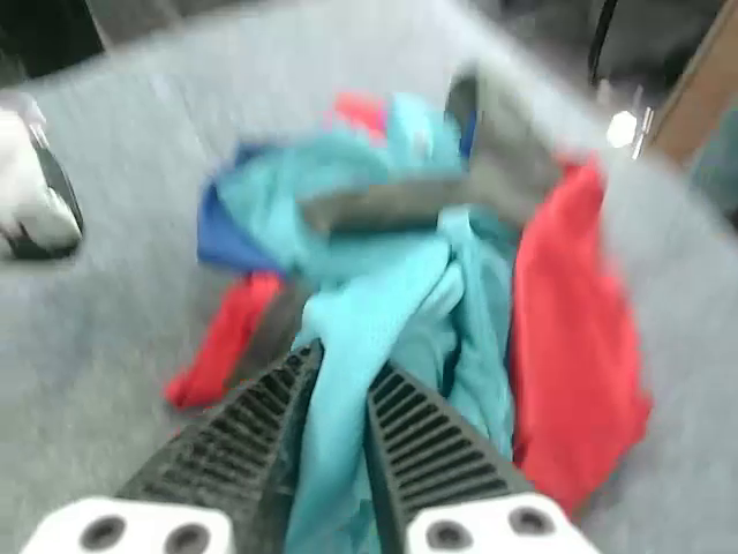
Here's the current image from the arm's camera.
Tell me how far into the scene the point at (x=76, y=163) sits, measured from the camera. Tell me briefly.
Around 0.368 m.

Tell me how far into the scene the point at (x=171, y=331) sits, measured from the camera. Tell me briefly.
Around 0.302 m.

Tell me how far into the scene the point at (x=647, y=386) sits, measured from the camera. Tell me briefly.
Around 0.275 m.

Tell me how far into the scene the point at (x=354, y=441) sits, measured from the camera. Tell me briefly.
Around 0.113 m.

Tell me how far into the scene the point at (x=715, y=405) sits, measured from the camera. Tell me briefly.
Around 0.270 m.

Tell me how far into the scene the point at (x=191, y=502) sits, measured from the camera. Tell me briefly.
Around 0.080 m.

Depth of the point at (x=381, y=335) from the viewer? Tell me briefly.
Estimated at 0.122 m.

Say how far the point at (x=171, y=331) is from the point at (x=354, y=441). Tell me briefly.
I get 0.221 m.

